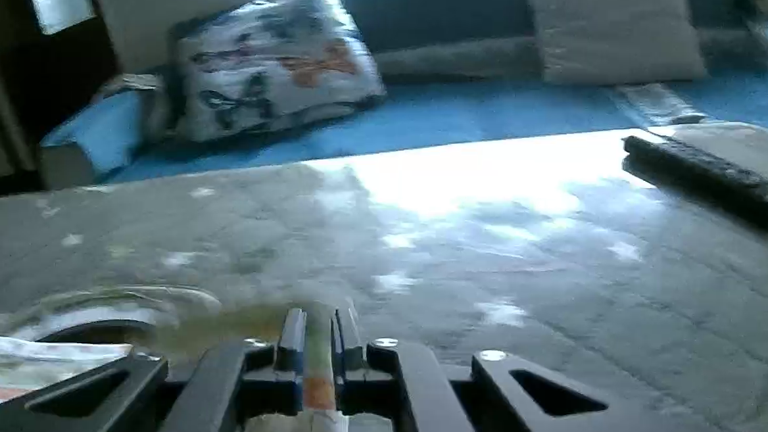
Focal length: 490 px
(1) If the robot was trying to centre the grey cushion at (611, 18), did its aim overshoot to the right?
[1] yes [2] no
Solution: 2
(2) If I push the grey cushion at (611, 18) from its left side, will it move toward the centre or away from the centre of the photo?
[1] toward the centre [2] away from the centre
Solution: 2
